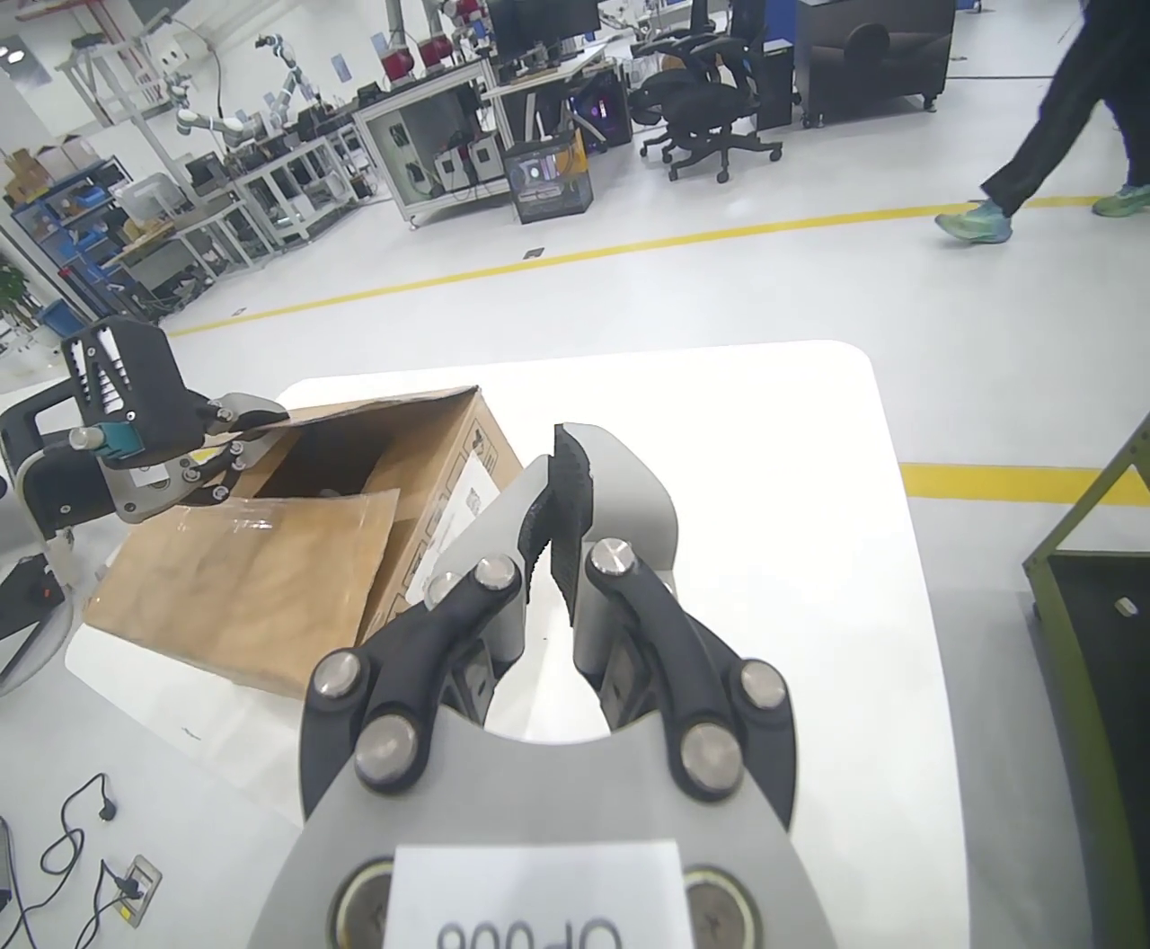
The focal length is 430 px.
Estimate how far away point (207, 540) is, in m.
0.318
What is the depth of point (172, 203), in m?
4.023
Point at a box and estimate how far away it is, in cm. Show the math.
Location: (329, 535)
Edges: (161, 653), (489, 413)
Span in pixels = √((489 - 161)² + (653 - 413)²) = 406 px
Actual span ≈ 27.7 cm
Depth = focal length × actual span / span in pixels = 430 × 27.7 / 406 = 29.3 cm
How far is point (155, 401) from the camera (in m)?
0.194
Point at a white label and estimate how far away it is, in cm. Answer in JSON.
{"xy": [588, 894], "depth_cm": 4.4}
